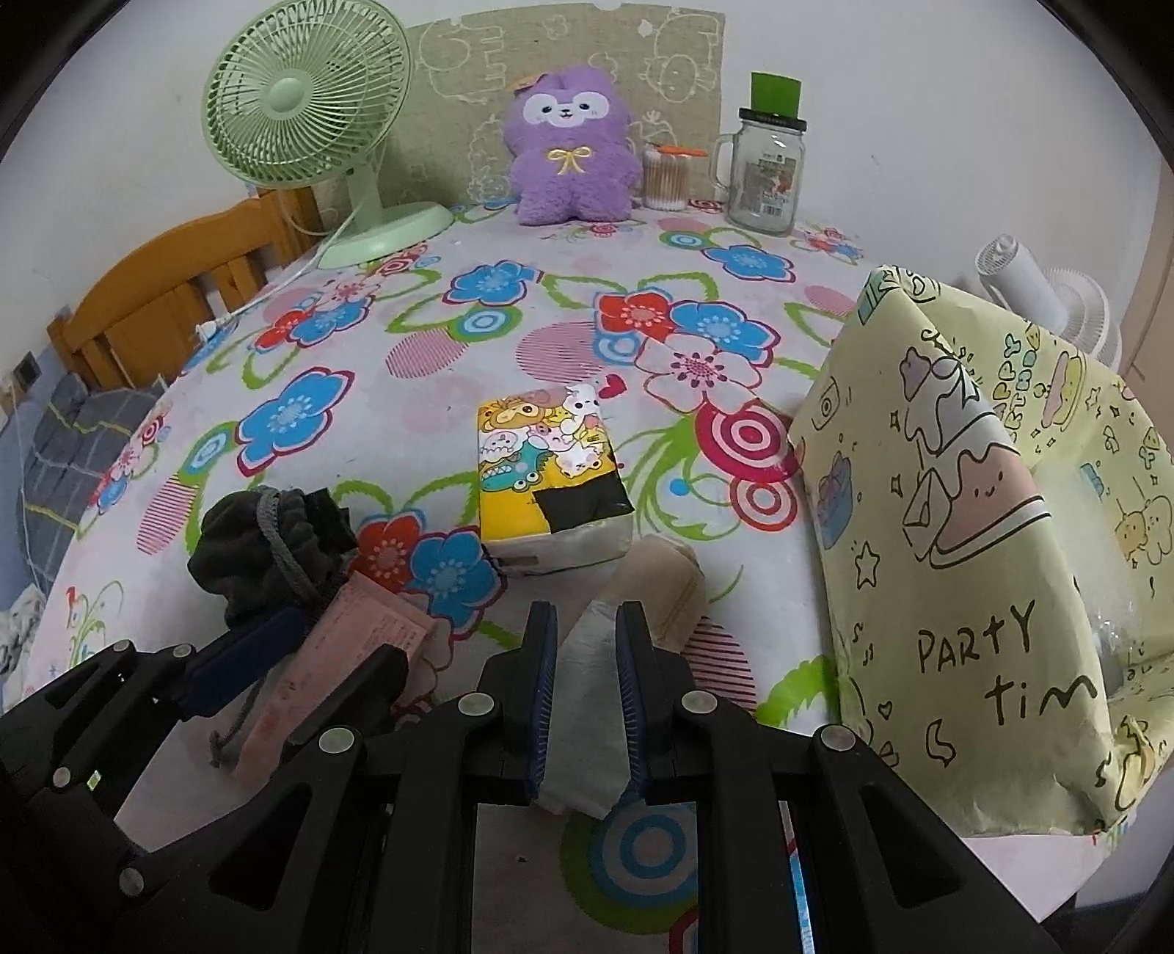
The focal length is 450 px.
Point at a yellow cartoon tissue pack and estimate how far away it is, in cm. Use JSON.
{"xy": [556, 508], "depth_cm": 15.1}
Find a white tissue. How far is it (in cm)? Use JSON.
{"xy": [588, 773], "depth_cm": 10.9}
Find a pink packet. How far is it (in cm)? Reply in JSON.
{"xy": [365, 617], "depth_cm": 14.5}
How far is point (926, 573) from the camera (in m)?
0.084
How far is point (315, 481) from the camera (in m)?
0.197
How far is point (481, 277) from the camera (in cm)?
32.7
